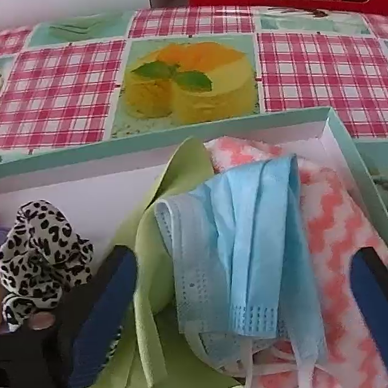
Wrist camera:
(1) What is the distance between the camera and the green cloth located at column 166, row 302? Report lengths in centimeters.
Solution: About 15.6 cm
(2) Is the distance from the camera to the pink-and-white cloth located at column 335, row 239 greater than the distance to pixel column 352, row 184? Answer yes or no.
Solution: No
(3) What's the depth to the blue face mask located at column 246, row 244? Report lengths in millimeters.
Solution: About 140 mm
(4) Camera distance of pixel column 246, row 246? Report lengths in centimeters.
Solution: About 14.0 cm
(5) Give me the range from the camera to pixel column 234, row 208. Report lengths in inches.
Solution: About 6.0 in
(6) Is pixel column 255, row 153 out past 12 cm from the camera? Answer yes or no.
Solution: Yes
